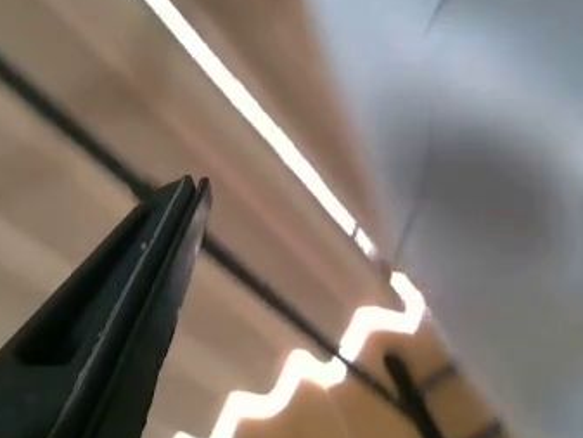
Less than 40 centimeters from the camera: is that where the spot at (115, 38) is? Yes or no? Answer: No
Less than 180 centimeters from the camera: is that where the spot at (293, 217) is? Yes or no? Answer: Yes
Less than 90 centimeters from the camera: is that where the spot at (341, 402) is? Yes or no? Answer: No
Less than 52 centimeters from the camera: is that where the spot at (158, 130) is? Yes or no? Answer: No
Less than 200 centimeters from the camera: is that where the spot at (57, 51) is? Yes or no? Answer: Yes
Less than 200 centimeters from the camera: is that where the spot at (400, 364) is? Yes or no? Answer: Yes
